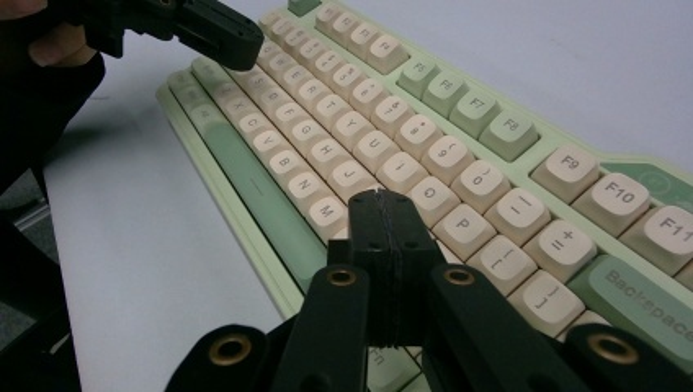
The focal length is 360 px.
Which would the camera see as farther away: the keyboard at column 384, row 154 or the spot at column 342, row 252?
keyboard at column 384, row 154
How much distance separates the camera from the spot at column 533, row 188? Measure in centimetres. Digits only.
14.3
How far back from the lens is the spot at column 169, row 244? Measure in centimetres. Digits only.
19.8
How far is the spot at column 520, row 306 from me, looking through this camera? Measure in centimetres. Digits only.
12.0
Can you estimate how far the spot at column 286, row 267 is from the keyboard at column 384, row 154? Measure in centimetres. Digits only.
6.7
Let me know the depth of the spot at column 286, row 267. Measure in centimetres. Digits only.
15.2
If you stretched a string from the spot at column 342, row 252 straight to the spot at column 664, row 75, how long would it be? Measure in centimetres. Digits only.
22.7
